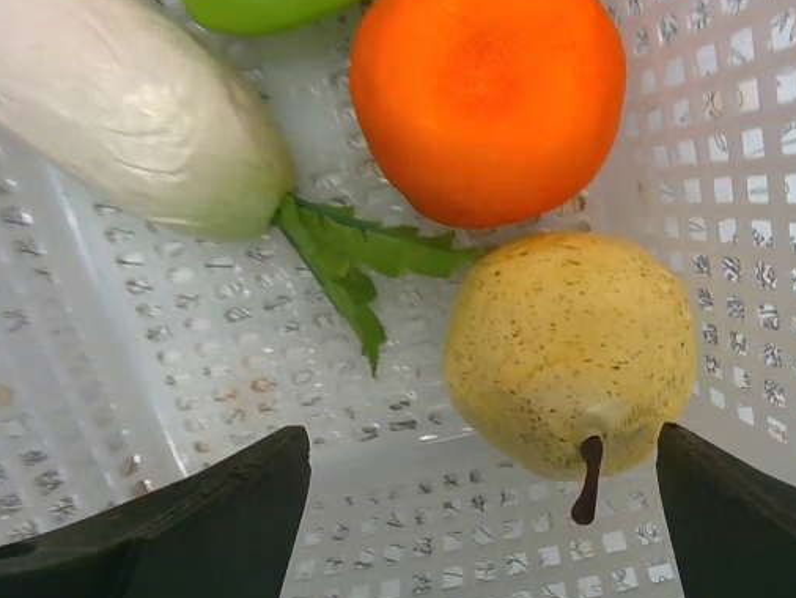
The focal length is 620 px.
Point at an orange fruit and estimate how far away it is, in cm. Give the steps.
Position in the image: (490, 81)
Endpoints: (354, 103), (622, 103)
Apparent span = 622 − 354 = 268 px
True span ≈ 6.9 cm
Distance = focal length × true span ÷ apparent span = 620 × 6.9 ÷ 268 = 16.0 cm
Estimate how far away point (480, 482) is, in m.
0.230
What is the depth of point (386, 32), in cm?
15.1
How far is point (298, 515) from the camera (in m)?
0.142
